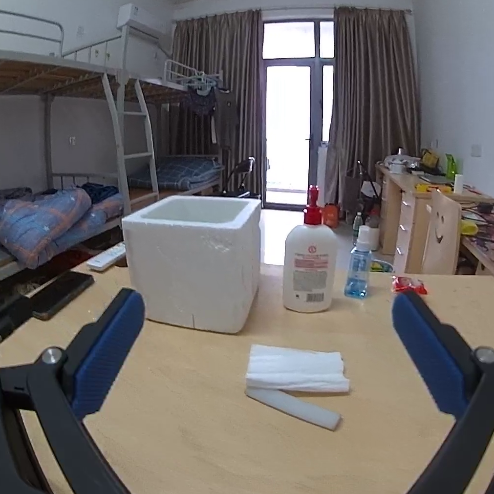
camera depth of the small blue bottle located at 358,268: 49.0 centimetres
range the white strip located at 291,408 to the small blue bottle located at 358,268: 28.4 centimetres
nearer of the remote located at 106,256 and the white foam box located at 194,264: the white foam box
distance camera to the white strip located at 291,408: 26.0 centimetres
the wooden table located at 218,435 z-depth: 22.7 centimetres
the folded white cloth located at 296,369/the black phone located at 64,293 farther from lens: the black phone
